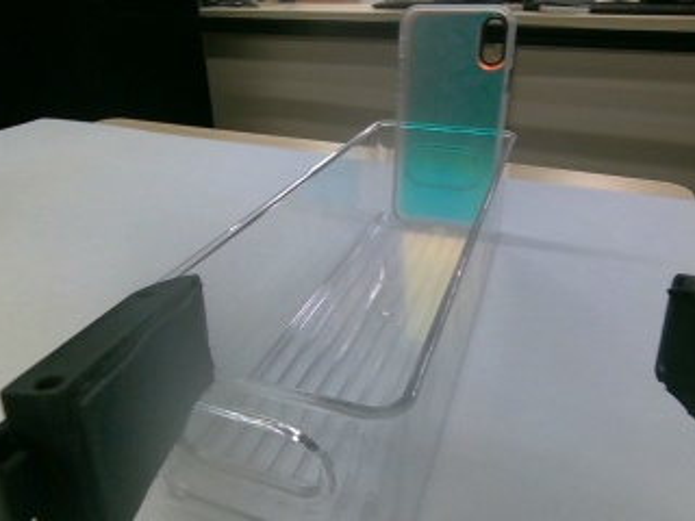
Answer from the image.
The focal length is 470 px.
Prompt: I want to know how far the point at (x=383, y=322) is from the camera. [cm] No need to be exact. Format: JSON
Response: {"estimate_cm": 26}

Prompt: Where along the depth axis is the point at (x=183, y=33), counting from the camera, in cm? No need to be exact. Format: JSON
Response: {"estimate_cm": 133}

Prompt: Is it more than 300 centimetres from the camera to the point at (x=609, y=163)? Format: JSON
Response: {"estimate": false}

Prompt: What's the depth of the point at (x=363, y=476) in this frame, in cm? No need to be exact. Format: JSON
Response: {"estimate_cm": 13}

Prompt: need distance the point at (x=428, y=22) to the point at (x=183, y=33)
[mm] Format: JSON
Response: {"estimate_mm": 1239}

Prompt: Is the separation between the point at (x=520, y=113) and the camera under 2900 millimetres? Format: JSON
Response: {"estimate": true}

